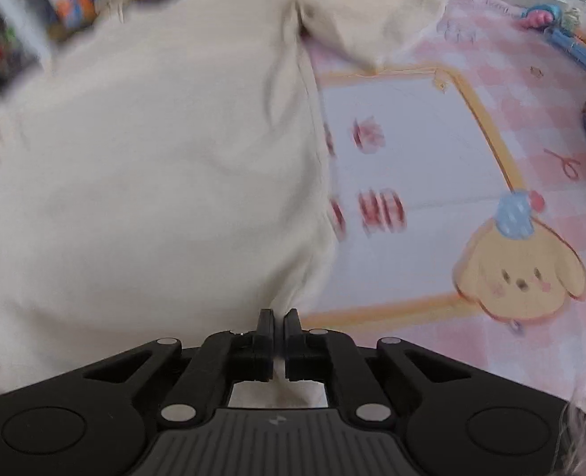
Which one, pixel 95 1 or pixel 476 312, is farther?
pixel 95 1

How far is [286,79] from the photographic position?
27.0 cm

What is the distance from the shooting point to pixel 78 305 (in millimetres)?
213

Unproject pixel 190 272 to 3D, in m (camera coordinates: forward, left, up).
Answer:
(0.208, 0.067, -0.022)

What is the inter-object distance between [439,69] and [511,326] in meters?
0.22

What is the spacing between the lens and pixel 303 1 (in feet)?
0.93

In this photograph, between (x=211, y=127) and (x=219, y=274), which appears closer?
(x=219, y=274)

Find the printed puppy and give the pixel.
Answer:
(522,279)

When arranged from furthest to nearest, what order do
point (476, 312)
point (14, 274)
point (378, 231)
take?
point (14, 274) > point (378, 231) > point (476, 312)

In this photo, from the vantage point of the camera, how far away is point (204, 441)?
1.87 inches

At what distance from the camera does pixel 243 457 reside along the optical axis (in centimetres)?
4.5

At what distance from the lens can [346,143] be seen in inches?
9.01

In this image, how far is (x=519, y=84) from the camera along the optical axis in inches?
9.00

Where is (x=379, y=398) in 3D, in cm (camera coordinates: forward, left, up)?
(6.1, -1.8, -3.3)

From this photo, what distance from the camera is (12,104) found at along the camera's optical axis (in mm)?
430

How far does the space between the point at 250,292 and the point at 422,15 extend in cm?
34.4

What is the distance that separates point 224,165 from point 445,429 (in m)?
0.23

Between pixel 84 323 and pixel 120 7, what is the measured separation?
539mm
